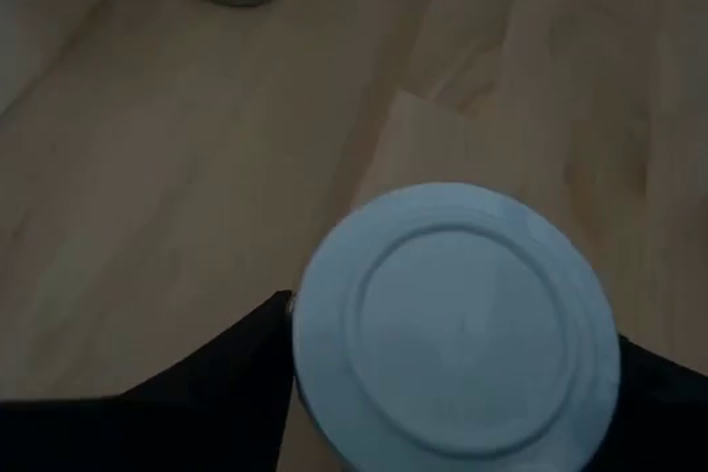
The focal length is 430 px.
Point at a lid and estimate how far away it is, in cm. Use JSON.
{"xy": [456, 338], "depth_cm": 6.0}
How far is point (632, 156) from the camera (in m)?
0.230
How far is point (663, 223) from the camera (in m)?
0.219
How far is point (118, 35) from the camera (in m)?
0.189
